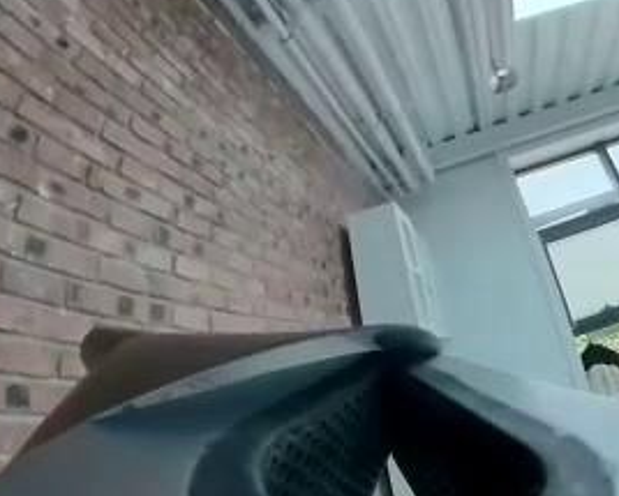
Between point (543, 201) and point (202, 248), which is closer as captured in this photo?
point (202, 248)

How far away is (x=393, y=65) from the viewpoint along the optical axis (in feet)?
6.773

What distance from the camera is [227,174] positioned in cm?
109.7

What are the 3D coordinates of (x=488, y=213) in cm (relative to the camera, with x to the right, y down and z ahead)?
(146.9, -25.6, 262.9)

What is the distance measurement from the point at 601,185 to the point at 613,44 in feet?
4.108

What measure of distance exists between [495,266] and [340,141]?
154.8cm

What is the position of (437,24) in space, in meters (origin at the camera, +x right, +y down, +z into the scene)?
(0.748, -1.371, 1.756)

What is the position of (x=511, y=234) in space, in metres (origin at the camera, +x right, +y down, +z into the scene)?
(1.598, -0.069, 2.494)

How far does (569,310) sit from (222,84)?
2.899 meters

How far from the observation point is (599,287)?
7.426ft

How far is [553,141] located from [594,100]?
55.7 cm

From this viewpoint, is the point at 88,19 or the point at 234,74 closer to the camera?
the point at 88,19

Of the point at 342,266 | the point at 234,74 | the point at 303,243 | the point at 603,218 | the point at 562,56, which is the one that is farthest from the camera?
the point at 603,218

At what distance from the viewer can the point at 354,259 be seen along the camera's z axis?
1706mm

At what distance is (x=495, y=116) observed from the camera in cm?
259.1

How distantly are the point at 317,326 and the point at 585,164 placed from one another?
288.2 centimetres

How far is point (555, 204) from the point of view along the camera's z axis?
257.8cm

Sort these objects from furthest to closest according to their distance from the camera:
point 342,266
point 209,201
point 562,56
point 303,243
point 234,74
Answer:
point 562,56, point 342,266, point 303,243, point 234,74, point 209,201

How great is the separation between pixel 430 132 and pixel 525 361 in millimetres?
2016

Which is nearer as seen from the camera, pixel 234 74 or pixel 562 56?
pixel 234 74

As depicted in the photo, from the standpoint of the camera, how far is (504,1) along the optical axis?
1.539 metres

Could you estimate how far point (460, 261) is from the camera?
8.672 feet

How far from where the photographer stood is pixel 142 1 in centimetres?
84.0
